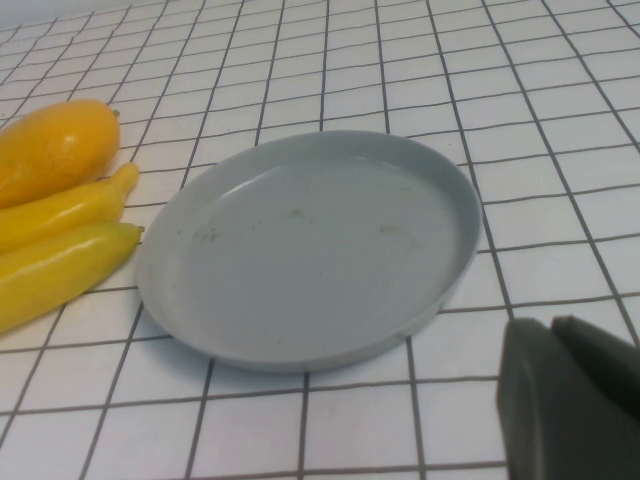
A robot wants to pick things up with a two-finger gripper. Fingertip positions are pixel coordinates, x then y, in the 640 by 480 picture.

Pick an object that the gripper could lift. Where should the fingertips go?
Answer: [[171, 397], [226, 307]]

